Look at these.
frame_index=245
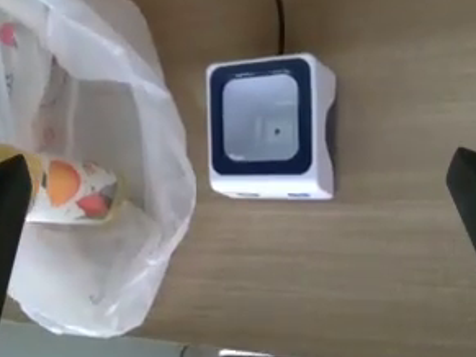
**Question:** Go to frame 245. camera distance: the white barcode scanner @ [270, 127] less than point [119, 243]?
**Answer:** Yes.

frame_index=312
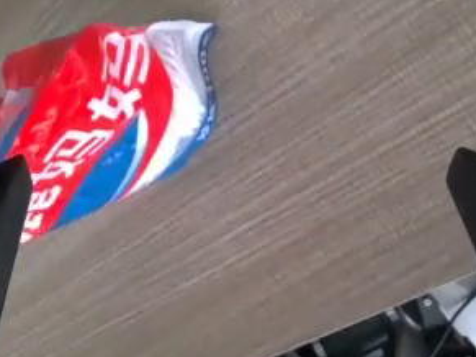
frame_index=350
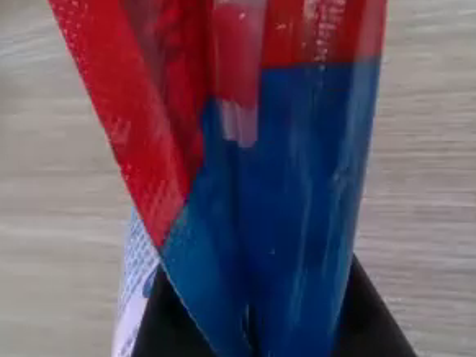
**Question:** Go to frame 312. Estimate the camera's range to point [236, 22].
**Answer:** 23 centimeters.

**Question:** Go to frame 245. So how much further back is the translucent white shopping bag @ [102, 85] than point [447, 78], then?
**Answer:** 12 centimeters.

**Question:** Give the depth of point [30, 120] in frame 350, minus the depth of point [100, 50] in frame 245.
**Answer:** -18 centimeters.

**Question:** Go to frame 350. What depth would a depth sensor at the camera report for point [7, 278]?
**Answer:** 34 centimeters.

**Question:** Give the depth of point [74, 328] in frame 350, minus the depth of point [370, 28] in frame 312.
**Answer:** 10 centimeters.

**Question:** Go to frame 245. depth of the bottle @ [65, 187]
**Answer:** 48 centimeters.

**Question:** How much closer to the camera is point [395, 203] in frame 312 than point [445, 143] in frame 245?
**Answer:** 18 centimeters.

